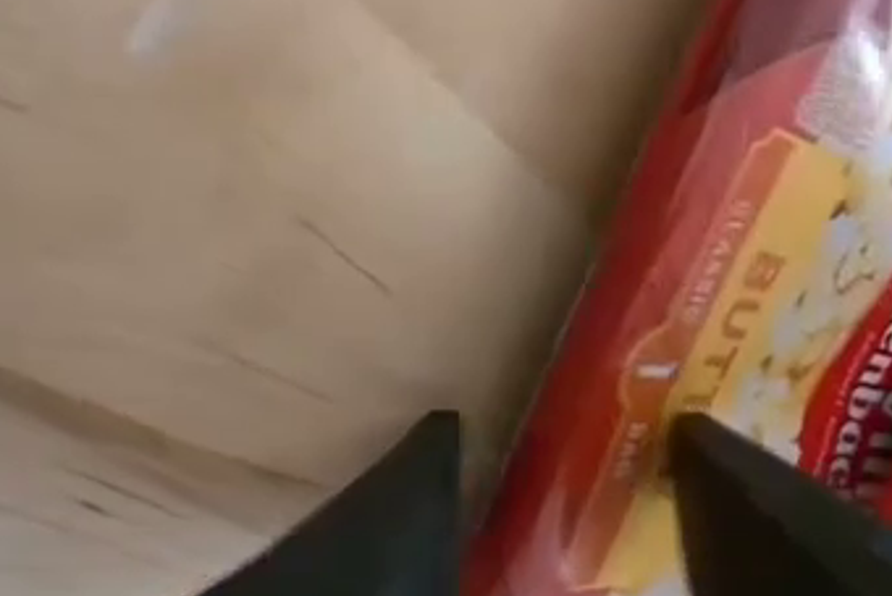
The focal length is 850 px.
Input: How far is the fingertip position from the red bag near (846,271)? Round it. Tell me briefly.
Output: The red bag near (846,271) is located 4 cm from the end effector's fingertips.
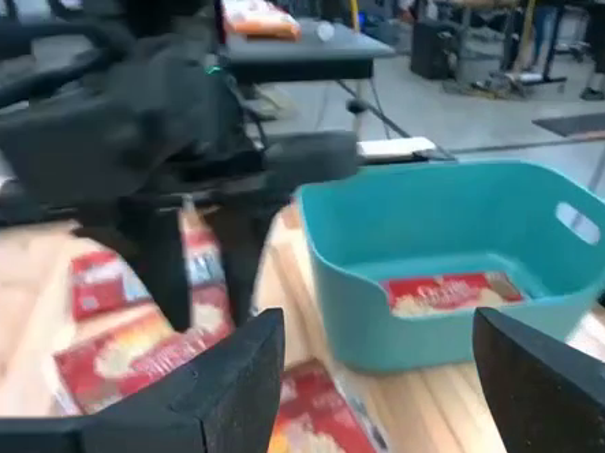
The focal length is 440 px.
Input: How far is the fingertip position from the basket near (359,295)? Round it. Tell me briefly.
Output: The basket near (359,295) is located 21 cm from the end effector's fingertips.
